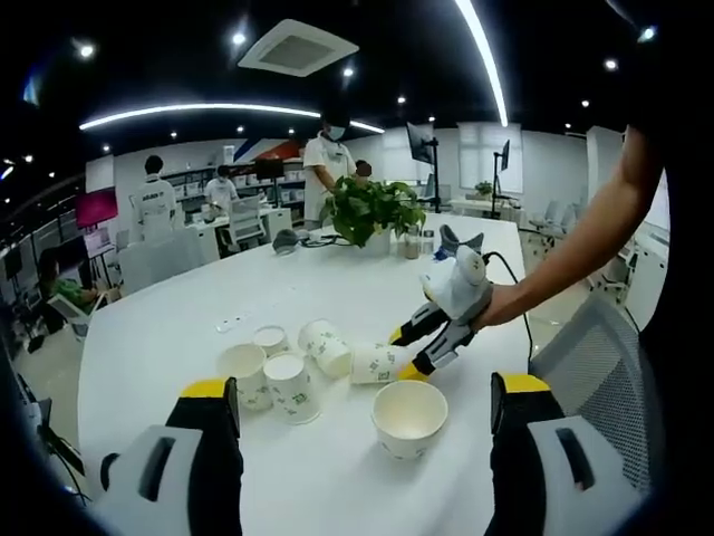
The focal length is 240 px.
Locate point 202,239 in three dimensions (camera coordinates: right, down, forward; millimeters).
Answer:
(-1852, -321, 2270)

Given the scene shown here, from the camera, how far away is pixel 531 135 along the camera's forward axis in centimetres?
384.9

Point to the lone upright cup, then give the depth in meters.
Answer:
[411, 417], 0.203 meters

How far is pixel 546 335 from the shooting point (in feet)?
4.79

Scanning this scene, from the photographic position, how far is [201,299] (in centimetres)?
60.6

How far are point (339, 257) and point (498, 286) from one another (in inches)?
27.86

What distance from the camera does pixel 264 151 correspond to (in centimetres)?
535.0

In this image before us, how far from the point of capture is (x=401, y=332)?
358 millimetres

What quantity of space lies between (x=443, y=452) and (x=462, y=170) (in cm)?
601.6

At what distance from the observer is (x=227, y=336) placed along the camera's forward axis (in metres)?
0.44

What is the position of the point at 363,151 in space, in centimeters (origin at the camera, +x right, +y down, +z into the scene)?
(2.2, -332.7, 621.4)

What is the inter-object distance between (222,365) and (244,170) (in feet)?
18.97

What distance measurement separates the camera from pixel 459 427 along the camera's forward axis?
238mm

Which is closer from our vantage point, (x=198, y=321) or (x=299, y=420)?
(x=299, y=420)

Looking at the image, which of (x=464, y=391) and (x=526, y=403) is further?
(x=464, y=391)

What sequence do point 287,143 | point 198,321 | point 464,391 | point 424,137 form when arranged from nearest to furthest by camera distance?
point 464,391 → point 198,321 → point 424,137 → point 287,143

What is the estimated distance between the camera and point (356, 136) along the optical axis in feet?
20.38

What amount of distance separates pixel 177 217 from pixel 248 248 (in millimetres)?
1095
